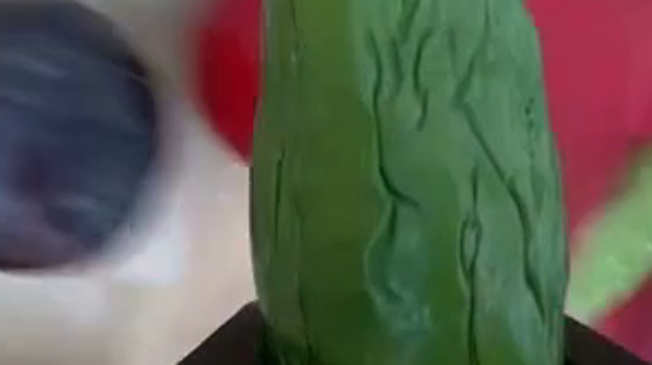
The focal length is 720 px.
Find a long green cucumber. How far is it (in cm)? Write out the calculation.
Pixel: (404, 174)
Endpoints: (251, 216), (559, 206)
Size in the image = sqrt((559 - 251)^2 + (216 - 206)^2) = 308 px
Physical size: about 3.4 cm
Distance from the camera = focal length * physical size / size in the image = 720 * 3.4 / 308 = 7.9 cm
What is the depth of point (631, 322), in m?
0.319
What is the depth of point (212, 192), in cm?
22.1
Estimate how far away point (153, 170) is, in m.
0.162
